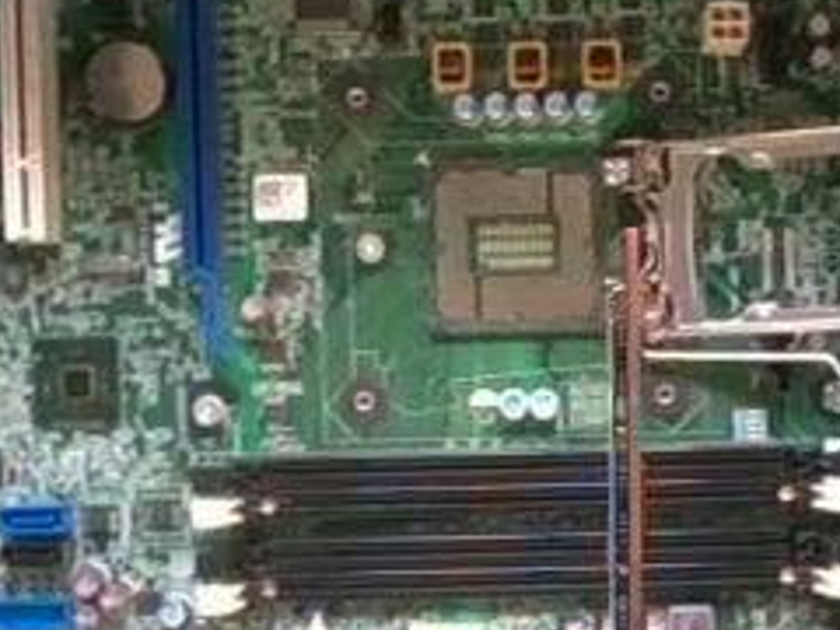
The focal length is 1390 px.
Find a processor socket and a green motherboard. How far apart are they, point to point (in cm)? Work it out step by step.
Processor socket: at (519, 239), depth ~ 34.4 cm
Green motherboard: at (355, 218), depth ~ 34.5 cm
Gap across the image ~ 4.1 cm
Depth gap = 34.5 - 34.4 = 0.1 cm
Straight-line distance = sqrt(gap across the image**2 + depth gap**2) = sqrt(4.1**2 + 0.1**2) = 4.1 cm
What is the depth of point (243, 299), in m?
0.345
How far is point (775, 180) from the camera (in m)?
0.343
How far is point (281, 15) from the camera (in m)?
0.342
